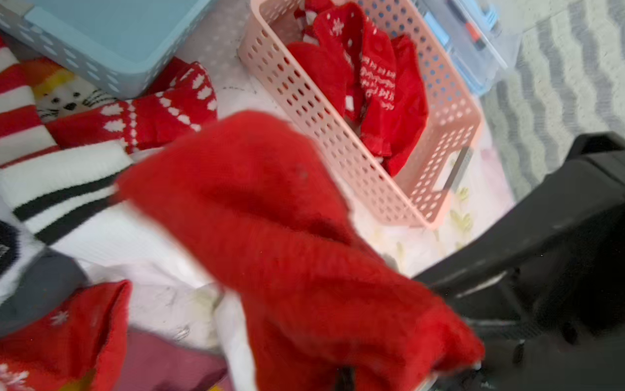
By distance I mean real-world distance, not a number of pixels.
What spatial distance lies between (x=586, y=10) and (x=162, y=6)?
0.616m

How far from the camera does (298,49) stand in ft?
1.043

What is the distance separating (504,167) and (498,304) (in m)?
0.665

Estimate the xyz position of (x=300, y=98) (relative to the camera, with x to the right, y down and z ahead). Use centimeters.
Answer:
(-1.0, -9.6, 34.9)

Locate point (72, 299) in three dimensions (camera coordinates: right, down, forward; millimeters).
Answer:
(-166, 67, 276)

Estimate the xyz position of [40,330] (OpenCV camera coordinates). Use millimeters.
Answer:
(-177, 82, 264)

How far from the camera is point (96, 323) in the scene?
0.260 metres

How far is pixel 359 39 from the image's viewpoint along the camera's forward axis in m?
0.375

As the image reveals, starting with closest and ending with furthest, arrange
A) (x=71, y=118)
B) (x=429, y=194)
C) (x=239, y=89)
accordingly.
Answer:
(x=71, y=118)
(x=239, y=89)
(x=429, y=194)

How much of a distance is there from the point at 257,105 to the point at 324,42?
0.320 ft

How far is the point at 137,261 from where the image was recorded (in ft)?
0.843

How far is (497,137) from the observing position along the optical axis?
66.3 centimetres

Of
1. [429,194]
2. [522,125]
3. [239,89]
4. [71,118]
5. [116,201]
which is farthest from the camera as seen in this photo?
[522,125]

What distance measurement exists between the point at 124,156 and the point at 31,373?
136mm

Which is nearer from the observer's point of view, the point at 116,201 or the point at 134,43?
the point at 116,201

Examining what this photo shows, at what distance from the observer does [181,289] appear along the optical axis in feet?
1.062

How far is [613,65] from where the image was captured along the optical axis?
454mm

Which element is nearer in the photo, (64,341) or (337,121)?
(64,341)

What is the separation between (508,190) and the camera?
1.951 feet

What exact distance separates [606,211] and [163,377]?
0.322m

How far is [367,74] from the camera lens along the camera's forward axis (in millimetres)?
376

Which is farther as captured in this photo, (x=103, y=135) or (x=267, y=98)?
(x=267, y=98)

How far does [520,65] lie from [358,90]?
0.415 m
